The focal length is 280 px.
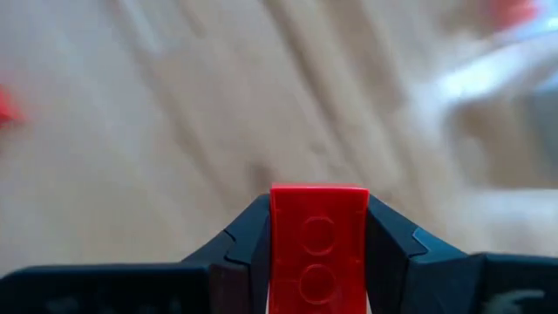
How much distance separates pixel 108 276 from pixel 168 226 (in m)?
0.151

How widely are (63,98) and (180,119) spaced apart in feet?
0.208

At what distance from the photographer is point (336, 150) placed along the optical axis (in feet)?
0.722

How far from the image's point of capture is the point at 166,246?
174mm

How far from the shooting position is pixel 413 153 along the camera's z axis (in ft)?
0.812

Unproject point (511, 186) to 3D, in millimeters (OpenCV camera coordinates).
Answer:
(236, 30, 292)

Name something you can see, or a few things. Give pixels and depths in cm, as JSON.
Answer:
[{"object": "red studded block", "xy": [318, 235], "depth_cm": 8.6}]

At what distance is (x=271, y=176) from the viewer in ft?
0.656

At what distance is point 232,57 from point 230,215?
108mm

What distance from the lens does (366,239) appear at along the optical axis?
8.4 cm

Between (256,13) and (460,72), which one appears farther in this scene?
(460,72)

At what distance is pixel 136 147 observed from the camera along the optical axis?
0.171 metres

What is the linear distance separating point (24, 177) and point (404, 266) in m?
0.190

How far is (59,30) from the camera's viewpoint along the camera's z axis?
0.525ft

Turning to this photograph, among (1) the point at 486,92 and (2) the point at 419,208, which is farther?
(1) the point at 486,92

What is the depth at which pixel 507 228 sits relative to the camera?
286 millimetres

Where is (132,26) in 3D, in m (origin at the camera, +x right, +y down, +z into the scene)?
(-0.094, -0.081, 0.174)

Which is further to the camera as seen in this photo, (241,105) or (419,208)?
(419,208)
